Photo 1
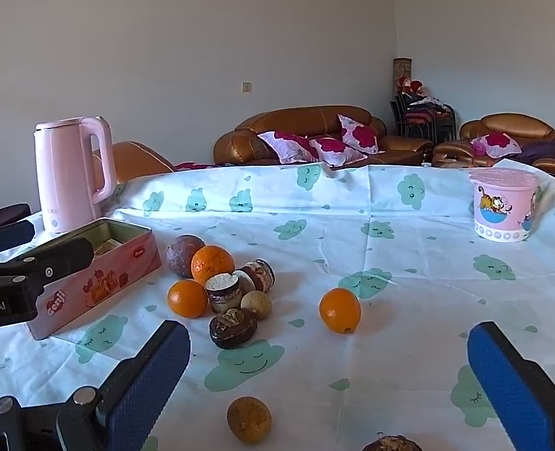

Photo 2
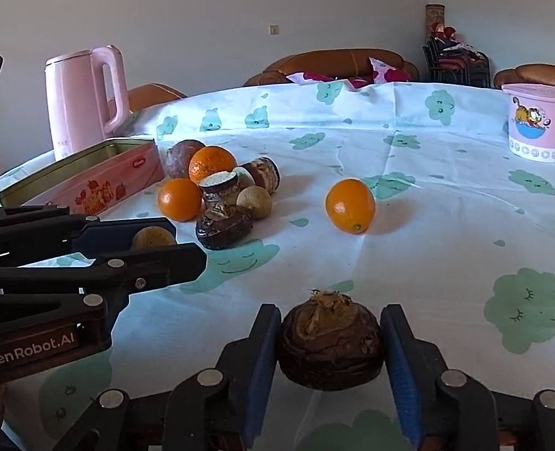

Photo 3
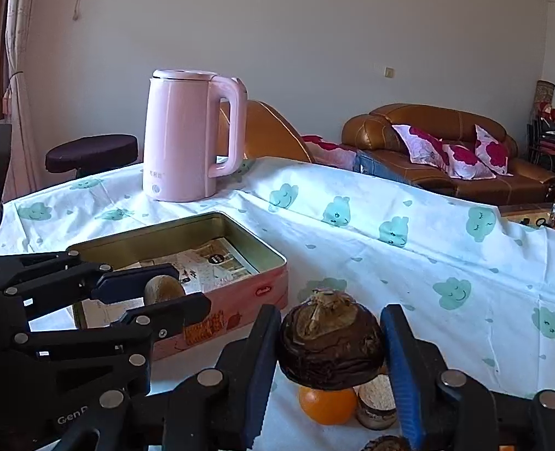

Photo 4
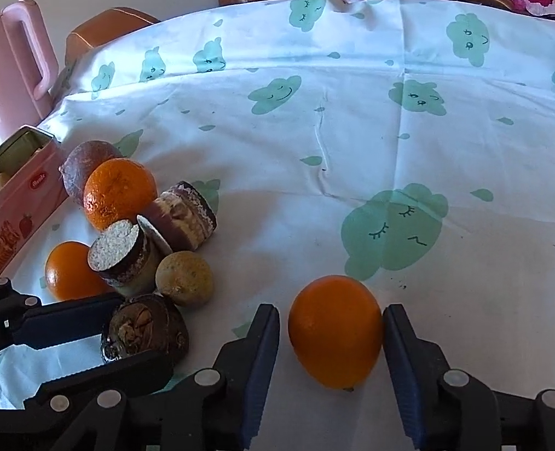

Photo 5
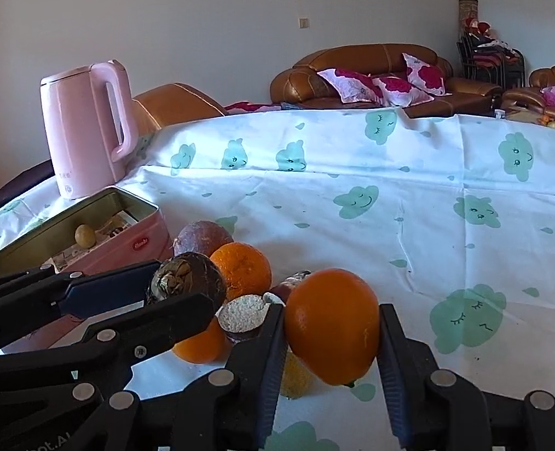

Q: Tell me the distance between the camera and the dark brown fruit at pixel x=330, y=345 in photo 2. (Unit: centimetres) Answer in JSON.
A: {"estimate_cm": 10.0}
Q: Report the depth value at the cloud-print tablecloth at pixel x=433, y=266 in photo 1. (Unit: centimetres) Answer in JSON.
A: {"estimate_cm": 34.5}
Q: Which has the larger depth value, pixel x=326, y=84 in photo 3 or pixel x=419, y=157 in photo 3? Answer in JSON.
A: {"estimate": "pixel x=326, y=84 in photo 3"}
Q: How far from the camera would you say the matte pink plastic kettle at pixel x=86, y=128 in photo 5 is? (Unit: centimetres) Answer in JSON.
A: {"estimate_cm": 48.2}
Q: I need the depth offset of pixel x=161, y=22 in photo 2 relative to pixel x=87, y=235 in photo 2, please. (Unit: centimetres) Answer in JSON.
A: {"estimate_cm": 196.3}
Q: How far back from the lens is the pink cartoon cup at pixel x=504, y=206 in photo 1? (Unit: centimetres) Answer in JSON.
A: {"estimate_cm": 35.7}
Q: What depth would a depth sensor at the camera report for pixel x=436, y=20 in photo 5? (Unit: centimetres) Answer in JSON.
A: {"estimate_cm": 312.0}
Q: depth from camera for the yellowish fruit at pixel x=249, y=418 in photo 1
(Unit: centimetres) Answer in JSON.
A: {"estimate_cm": 17.1}
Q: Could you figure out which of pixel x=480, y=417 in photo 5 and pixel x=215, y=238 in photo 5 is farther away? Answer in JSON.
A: {"estimate": "pixel x=215, y=238 in photo 5"}
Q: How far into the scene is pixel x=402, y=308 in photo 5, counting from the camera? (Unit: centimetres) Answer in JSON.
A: {"estimate_cm": 20.6}
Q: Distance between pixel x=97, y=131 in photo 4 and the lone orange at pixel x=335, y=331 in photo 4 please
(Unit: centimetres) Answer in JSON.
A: {"estimate_cm": 34.1}
